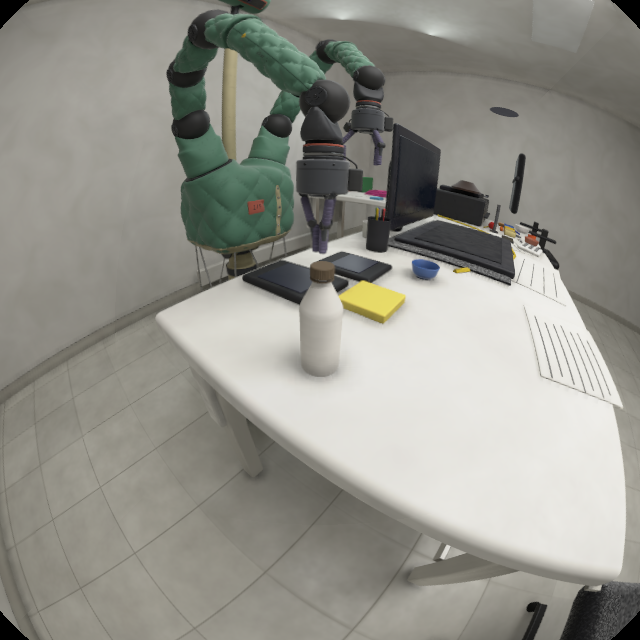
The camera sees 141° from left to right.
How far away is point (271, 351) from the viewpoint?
1.190ft

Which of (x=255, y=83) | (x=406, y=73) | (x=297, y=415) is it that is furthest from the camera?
(x=406, y=73)

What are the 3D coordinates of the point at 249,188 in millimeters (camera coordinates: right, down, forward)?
(-212, -395, 697)

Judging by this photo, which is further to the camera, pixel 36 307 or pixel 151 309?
pixel 151 309

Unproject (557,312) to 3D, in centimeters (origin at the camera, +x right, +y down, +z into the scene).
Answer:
(63.0, -2.0, 48.8)

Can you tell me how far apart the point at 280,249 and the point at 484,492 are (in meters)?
2.68

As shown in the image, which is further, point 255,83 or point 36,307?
point 255,83

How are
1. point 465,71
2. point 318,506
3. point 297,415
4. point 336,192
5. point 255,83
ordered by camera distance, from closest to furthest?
1. point 297,415
2. point 336,192
3. point 318,506
4. point 255,83
5. point 465,71

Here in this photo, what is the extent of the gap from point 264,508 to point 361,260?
89.1 cm

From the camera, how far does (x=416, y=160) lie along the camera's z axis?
81.3 centimetres

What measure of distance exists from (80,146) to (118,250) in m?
0.82

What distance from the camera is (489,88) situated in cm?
188.6

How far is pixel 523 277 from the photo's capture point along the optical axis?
66.6 cm

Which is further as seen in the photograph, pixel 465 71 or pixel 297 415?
pixel 465 71

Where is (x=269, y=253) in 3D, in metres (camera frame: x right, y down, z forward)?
(-0.508, -0.669, 2.535)

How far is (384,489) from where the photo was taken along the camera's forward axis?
0.657 feet

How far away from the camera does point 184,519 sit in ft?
2.19

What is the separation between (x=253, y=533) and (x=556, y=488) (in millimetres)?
897

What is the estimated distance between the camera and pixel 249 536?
0.66 m

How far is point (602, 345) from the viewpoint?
1.52 m

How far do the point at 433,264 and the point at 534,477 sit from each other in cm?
52.8

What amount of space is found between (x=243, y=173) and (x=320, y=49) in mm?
529

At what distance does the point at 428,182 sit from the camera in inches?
39.26
